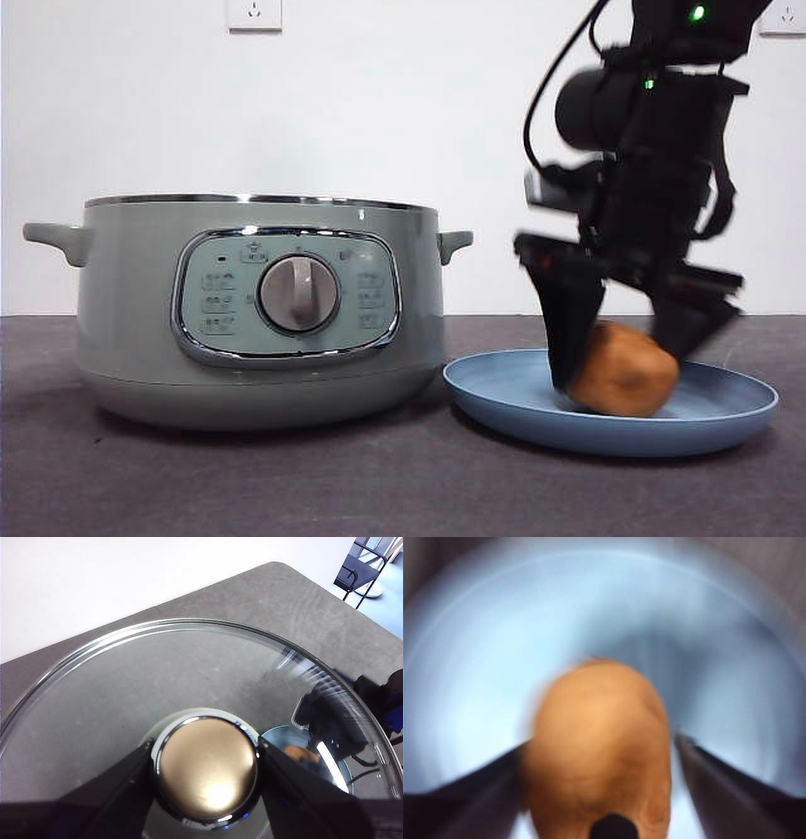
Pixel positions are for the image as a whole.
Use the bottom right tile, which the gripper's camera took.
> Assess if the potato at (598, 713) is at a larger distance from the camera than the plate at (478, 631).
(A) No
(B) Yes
A
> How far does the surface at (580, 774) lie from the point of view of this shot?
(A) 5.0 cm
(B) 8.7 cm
B
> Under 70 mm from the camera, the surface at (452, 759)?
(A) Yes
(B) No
B
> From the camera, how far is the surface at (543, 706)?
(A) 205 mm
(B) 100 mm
B
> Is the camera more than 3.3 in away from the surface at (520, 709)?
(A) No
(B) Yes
B
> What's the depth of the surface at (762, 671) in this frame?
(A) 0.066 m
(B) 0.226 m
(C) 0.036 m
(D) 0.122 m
D
